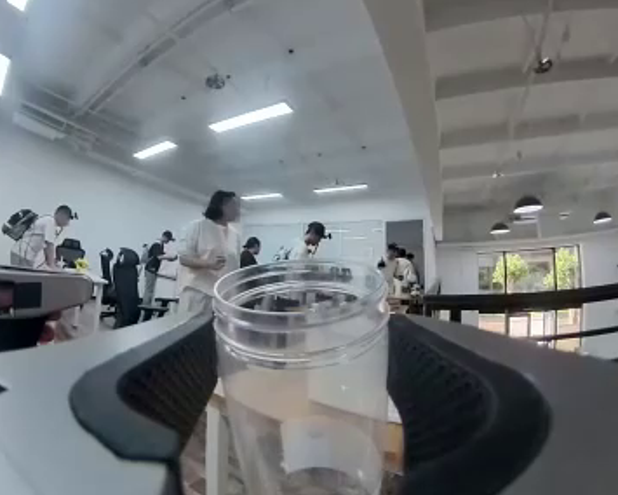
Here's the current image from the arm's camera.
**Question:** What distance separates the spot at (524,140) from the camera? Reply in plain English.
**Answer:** Around 3.79 meters.

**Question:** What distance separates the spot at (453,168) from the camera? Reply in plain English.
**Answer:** Around 5.53 meters.

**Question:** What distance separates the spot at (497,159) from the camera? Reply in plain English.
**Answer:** Around 4.96 meters.

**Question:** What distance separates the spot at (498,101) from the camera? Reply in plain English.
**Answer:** Around 3.27 meters.

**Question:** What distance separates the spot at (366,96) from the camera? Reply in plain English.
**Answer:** Around 3.45 meters.

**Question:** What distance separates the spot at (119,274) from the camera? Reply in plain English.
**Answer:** Around 1.93 meters.

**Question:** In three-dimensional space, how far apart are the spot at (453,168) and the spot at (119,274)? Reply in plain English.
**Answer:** Around 6.42 meters.

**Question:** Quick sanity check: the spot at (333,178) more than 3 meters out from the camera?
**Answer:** yes

